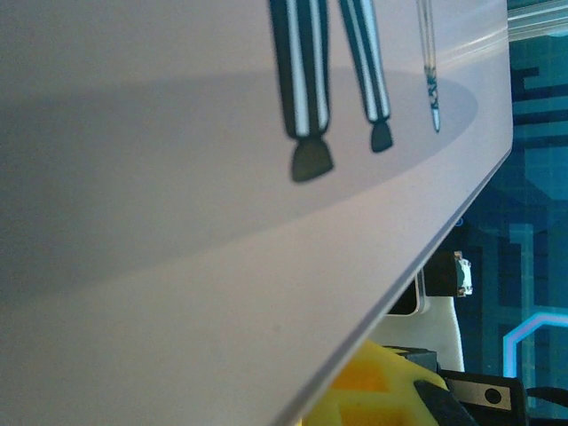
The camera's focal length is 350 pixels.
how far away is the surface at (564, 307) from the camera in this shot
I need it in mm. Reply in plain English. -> Measured from the camera, the surface at (564, 307) is 550mm away.
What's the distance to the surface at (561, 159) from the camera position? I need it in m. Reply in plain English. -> From the lens, the surface at (561, 159) is about 0.571m away.
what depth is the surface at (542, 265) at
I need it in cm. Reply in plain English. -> Measured from the camera, the surface at (542, 265) is 56.8cm away.
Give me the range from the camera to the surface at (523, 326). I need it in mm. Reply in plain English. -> In camera coordinates, the surface at (523, 326) has a depth of 571mm.
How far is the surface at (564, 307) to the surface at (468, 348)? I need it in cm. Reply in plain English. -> Taking depth into account, the surface at (564, 307) and the surface at (468, 348) are 16.3cm apart.
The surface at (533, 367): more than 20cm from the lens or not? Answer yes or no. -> Yes
